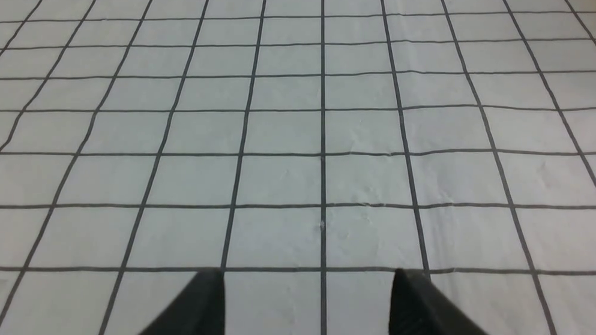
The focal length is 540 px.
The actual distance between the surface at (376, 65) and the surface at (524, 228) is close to 15.4 cm.
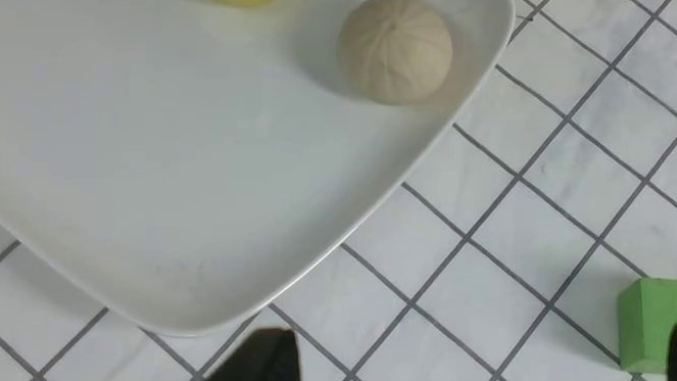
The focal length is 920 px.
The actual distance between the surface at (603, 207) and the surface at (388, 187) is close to 10.5 cm.
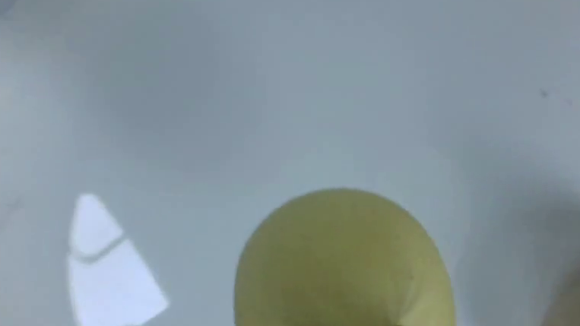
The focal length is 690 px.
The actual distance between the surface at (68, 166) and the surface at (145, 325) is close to 6.5 cm.
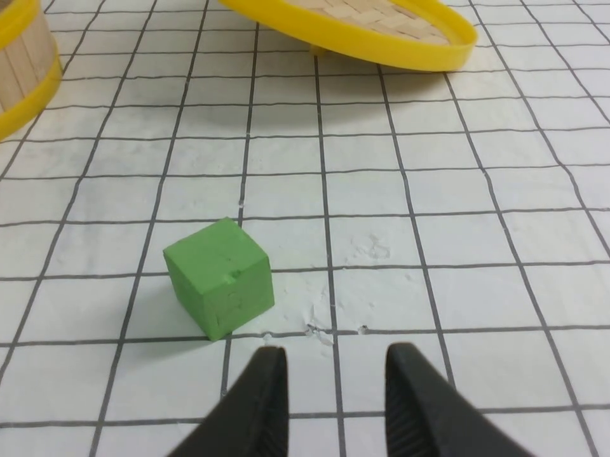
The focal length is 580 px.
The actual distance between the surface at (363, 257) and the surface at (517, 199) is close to 9.8 cm.
